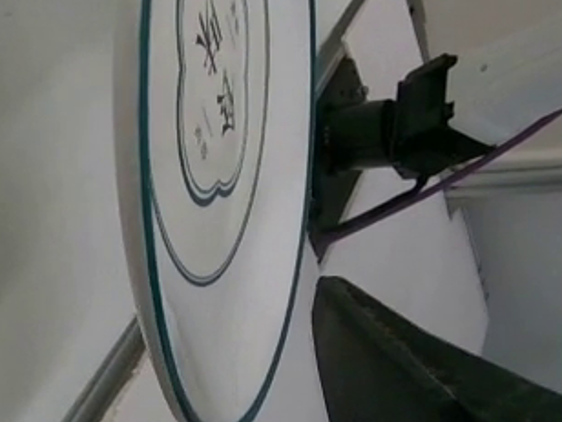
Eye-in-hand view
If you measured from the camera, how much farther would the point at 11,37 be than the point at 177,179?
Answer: 7.5 inches
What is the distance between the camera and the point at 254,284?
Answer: 9.1 inches
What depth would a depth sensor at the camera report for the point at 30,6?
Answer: 14.8 inches
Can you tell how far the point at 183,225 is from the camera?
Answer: 7.0 inches
